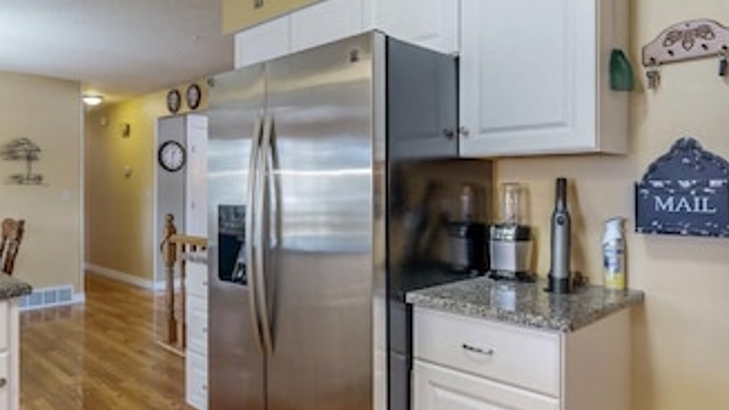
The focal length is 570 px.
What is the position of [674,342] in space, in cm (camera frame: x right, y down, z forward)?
(95, 43, 202)

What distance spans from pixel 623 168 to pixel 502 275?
53cm

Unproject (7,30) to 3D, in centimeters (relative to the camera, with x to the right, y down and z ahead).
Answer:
(-255, -125, 368)

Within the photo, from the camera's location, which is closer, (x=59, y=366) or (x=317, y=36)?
(x=317, y=36)

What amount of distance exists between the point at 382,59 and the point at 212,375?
151 cm

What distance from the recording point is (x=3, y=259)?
3.30m

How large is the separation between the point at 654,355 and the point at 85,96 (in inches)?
236

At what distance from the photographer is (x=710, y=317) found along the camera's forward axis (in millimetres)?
1958

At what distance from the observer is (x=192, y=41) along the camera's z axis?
4241 millimetres

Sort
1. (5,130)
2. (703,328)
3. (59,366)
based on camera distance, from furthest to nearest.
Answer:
(5,130), (59,366), (703,328)

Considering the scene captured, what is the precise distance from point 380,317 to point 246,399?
2.53ft

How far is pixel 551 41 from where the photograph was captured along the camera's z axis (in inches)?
77.1

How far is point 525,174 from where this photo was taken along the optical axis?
7.54 ft

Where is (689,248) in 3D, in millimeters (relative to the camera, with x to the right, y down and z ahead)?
(981, 130, 1986)

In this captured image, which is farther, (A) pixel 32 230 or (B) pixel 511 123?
(A) pixel 32 230

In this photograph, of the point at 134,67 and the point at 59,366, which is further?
the point at 134,67

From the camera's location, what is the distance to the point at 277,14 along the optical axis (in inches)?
111

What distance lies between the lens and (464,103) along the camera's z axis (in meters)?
2.17

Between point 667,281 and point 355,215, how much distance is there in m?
1.01

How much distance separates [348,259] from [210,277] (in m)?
0.80

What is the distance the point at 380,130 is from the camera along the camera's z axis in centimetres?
184

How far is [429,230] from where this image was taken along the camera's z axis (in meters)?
2.05

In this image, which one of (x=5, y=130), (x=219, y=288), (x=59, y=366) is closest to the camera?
(x=219, y=288)
